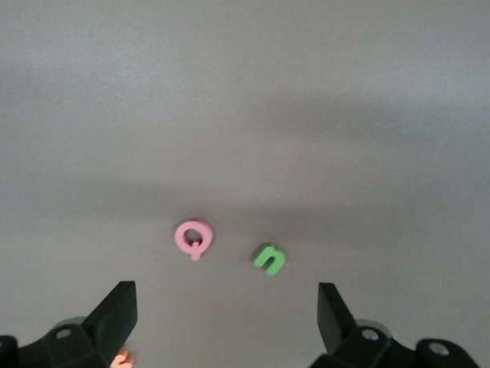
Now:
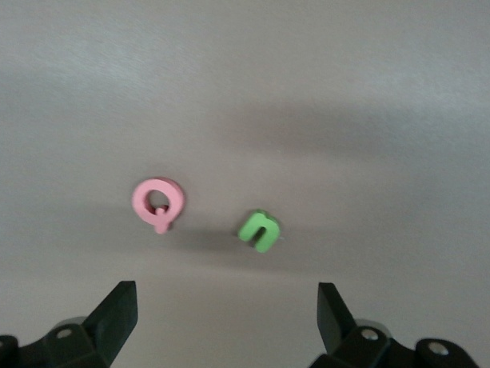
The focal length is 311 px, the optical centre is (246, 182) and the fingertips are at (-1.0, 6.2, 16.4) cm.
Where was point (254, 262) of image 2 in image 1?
[265, 283]
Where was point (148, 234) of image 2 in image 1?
[185, 260]
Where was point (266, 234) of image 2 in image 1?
[275, 262]
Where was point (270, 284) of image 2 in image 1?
[278, 299]
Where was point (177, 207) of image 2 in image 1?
[208, 240]
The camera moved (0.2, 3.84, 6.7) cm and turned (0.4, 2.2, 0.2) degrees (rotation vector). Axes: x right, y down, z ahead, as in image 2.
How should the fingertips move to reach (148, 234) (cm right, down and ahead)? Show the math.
Same point in image 1: (185, 260)
Lens distortion: small
With the camera's turn undone = (185, 260) rotated by (-0.4, -2.2, -0.2) degrees = (173, 263)
Disparity in y = 263 − 234 = 29 px
Pixels from centre = 263 − 182 = 81 px
Depth = (focal length × move down − pixels from centre × move ahead) ÷ disparity = (311 × 3.84 − 81 × 6.7) ÷ 29 = (1194.24 − 542.7) ÷ 29 = 651.54 ÷ 29 = 22.5 cm
Right of the camera = (x − centre x) × depth ÷ focal length = (148 − 246) × 22.5 ÷ 311 = -7.1 cm
Down from the camera = (y − centre y) × depth ÷ focal length = (234 − 182) × 22.5 ÷ 311 = 3.8 cm
Offset = (right, down, depth) − fingertips = (-7.1, 3.8, 22.5) − (-1.0, 6.2, 16.4) = (-6.1, -2.4, 6.1) cm
Between the fingers? no
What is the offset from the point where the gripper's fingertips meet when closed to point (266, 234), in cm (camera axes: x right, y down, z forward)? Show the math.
Same point in image 1: (275, 262)
Lens distortion: small
With the camera's turn undone = (275, 262) rotated by (-0.4, -2.2, -0.2) degrees = (263, 264)
Disparity in y = 264 − 234 = 30 px
Pixels from centre = 264 − 182 = 82 px
Depth = (focal length × move down − pixels from centre × move ahead) ÷ disparity = (311 × 3.84 − 82 × 6.7) ÷ 30 = (1194.24 − 549.4) ÷ 30 = 644.84 ÷ 30 = 21.5 cm
Right of the camera = (x − centre x) × depth ÷ focal length = (266 − 246) × 21.5 ÷ 311 = 1.4 cm
Down from the camera = (y − centre y) × depth ÷ focal length = (234 − 182) × 21.5 ÷ 311 = 3.6 cm
Offset = (right, down, depth) − fingertips = (1.4, 3.6, 21.5) − (-1.0, 6.2, 16.4) = (2.4, -2.6, 5.1) cm
Between the fingers? no
